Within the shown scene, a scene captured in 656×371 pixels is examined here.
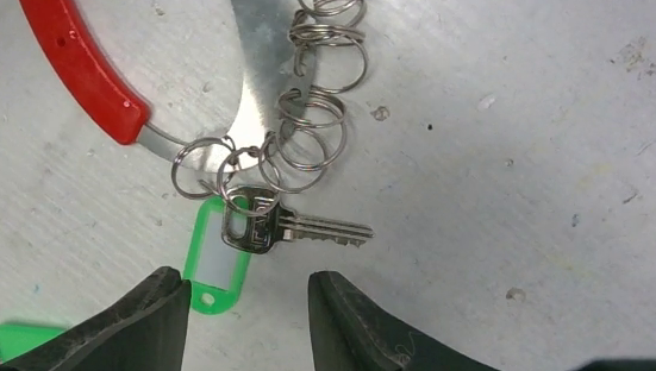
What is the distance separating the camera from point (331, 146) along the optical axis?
6.96 inches

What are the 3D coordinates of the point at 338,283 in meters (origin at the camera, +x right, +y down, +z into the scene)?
(0.002, 0.024, 0.124)

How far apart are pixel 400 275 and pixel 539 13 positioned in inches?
3.65

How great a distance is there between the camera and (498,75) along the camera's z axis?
0.169m

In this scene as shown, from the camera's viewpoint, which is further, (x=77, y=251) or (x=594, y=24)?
(x=77, y=251)

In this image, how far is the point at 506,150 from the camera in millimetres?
174

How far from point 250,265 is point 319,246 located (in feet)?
0.089

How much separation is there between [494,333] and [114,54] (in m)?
0.165

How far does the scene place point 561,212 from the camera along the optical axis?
0.582ft

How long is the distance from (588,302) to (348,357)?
0.409ft

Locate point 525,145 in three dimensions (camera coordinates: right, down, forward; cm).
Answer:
(6.1, -1.2, 17.3)

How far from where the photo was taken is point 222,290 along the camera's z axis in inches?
7.54

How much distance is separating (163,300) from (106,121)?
0.094 m

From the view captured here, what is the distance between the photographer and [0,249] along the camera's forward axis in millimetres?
195

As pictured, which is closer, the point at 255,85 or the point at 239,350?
the point at 255,85

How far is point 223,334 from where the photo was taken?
197mm

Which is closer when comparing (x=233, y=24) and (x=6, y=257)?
(x=233, y=24)

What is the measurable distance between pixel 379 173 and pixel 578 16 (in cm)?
7.3

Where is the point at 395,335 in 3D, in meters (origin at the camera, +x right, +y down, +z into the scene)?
(0.012, 0.026, 0.092)

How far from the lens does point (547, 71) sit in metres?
0.168

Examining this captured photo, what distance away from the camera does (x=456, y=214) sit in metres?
0.180
